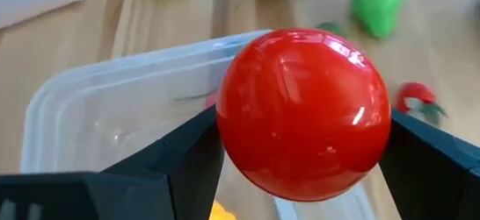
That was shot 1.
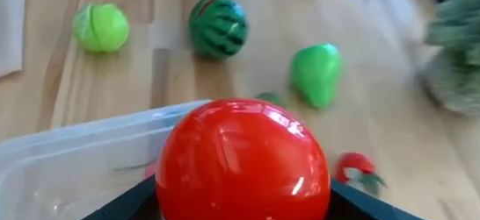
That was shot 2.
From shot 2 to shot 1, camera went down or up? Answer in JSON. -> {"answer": "down"}
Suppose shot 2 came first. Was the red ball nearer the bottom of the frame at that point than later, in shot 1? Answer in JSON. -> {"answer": "yes"}
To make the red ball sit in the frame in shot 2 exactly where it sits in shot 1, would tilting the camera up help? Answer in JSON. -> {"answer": "no"}
